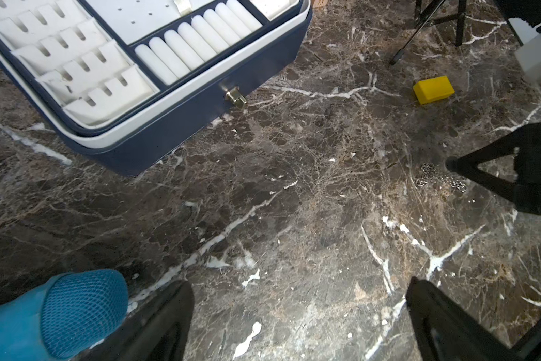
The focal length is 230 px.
**In the camera image, which way should you not move to go from the small yellow block located at (433, 89) toward the blue microphone located at (34, 332), right or left?**
right

**Which of the small yellow block located at (433, 89) or the blue microphone located at (34, 332) does not have the other one to its right, from the camera's view?**
the small yellow block

**Suppose a cable pulls the small yellow block located at (433, 89) and the blue microphone located at (34, 332) toward the lens at the same speed. Does the small yellow block located at (433, 89) arrive first?**
no

**Which fits the blank to make this true, closer to or farther from: 'the small yellow block located at (433, 89) is ___ the camera than the blue microphone located at (34, 332)'?**
farther from

